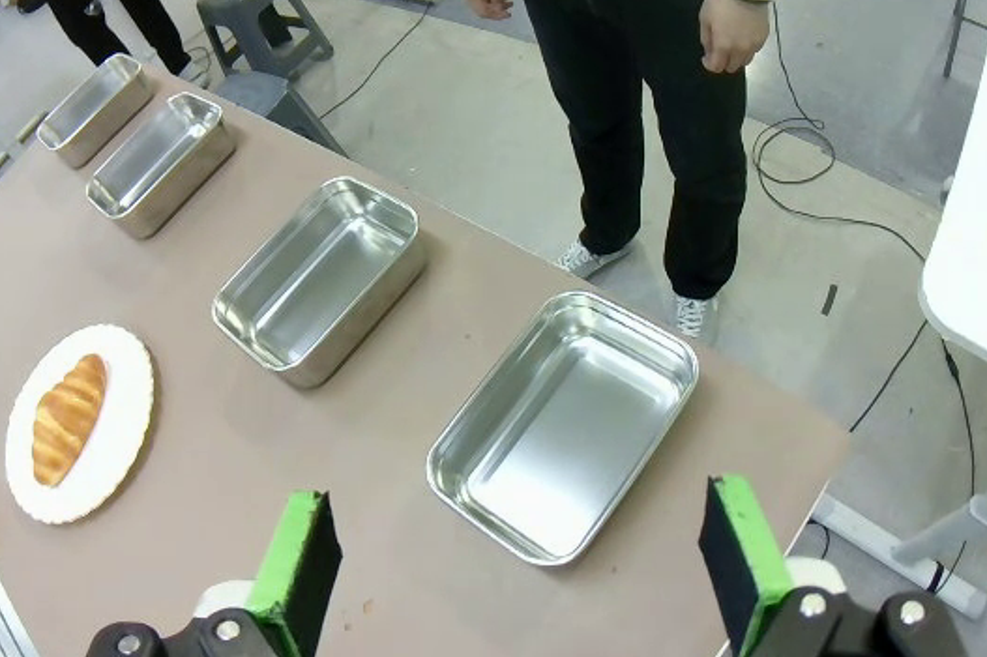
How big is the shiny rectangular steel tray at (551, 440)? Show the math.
True size ≈ 19.0 cm
Opposite edges: (485, 530), (640, 318)
Apparent size = √((640 − 485)² + (530 − 318)²) = 263 px
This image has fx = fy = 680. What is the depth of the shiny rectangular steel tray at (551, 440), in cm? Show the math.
Depth = focal length × true size / apparent size = 680 × 19.0 / 263 = 49.1 cm
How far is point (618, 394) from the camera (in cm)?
51.2
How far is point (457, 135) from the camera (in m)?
2.029
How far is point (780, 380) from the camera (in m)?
1.392
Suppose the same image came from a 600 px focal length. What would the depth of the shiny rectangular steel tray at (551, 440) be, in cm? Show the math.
Depth = focal length × true size / apparent size = 600 × 19.0 / 263 = 43.3 cm
